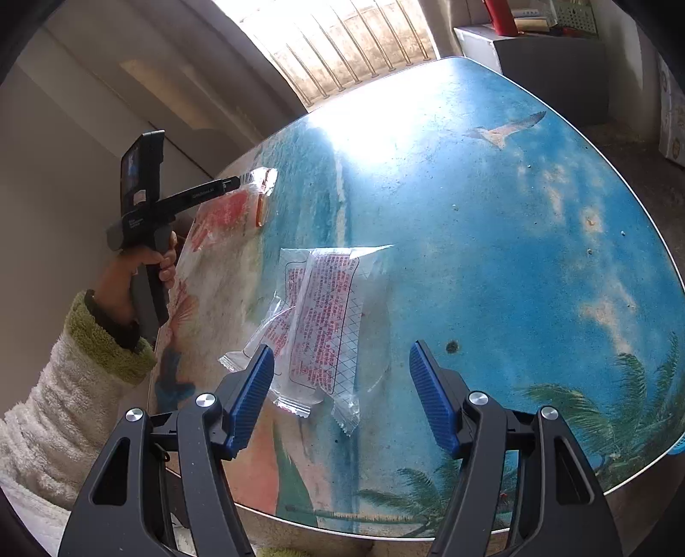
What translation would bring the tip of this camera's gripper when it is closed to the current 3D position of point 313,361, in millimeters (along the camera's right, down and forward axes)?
(-18, 15, 39)

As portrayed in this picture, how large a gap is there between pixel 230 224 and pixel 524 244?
0.36m

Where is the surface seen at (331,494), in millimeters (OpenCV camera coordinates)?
(-5, 136, 130)

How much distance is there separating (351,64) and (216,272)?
6.784 ft

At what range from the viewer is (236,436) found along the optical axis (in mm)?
68

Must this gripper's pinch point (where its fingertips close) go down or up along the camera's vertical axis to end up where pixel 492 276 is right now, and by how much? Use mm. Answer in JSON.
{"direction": "up", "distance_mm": 41}

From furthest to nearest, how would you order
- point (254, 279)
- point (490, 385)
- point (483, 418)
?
point (254, 279), point (490, 385), point (483, 418)

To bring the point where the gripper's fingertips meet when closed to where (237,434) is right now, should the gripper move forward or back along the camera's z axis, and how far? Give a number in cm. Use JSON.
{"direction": "back", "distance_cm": 5.9}

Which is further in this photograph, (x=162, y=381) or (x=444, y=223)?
(x=162, y=381)

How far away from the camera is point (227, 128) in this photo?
0.95 m

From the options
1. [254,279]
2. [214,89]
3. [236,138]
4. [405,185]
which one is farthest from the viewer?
[236,138]

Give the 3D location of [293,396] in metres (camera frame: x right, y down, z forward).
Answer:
(-0.031, 0.076, 0.166)

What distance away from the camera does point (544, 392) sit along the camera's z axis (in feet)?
0.33

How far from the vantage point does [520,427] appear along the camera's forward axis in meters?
0.06

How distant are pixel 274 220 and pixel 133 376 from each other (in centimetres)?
28.4

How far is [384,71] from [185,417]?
227.2cm

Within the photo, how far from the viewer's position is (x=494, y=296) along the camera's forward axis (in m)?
0.14

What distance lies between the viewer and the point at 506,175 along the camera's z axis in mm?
169

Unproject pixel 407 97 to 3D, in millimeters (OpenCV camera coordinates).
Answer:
(95, -260, 293)

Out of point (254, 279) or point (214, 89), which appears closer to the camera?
point (254, 279)

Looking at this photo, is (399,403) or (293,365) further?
(293,365)

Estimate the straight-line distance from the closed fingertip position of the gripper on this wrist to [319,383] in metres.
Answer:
0.05

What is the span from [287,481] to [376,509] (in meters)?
0.07

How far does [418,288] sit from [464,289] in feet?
0.10

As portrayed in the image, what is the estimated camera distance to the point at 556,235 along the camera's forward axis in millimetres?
130

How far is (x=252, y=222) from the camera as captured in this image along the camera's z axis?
0.32 metres

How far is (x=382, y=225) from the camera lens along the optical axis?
209 mm
